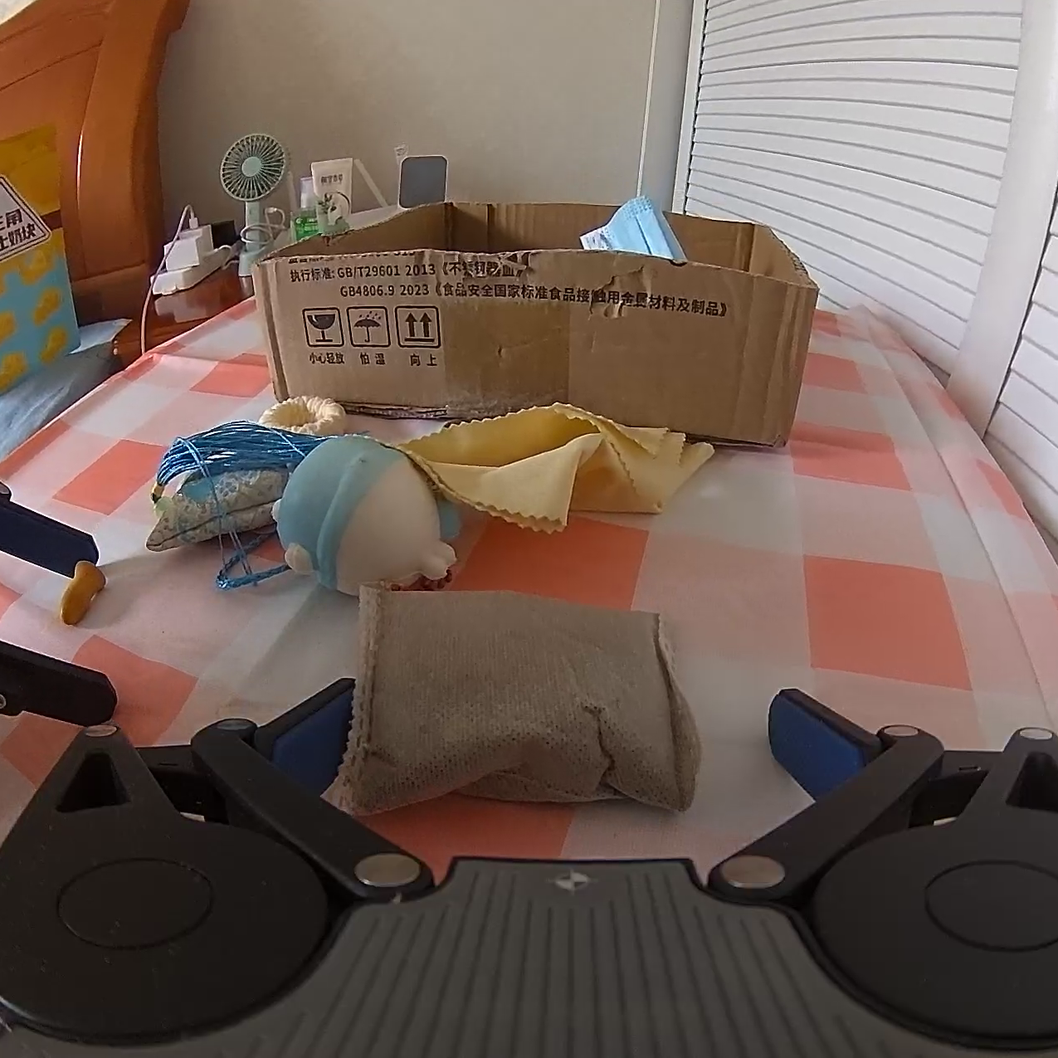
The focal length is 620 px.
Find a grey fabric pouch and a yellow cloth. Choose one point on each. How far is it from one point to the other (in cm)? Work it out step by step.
Grey fabric pouch: at (523, 710), depth ≈ 13.1 cm
Yellow cloth: at (543, 470), depth ≈ 18.4 cm
Gap across the image ≈ 5.9 cm
Depth gap = 18.4 − 13.1 = 5.3 cm
Distance = √(gap across the image² + depth gap²) = √(5.9² + 5.3²) = 7.9 cm
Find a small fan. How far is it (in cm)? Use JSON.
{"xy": [253, 187], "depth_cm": 68.0}
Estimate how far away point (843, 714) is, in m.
0.16
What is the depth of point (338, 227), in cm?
68.0
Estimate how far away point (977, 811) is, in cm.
5.8
